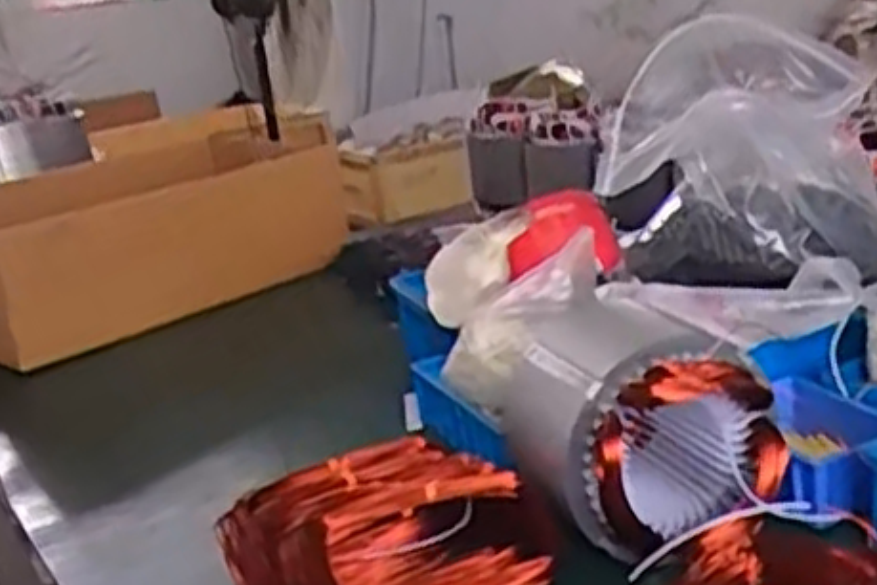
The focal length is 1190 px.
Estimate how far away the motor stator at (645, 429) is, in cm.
80.1
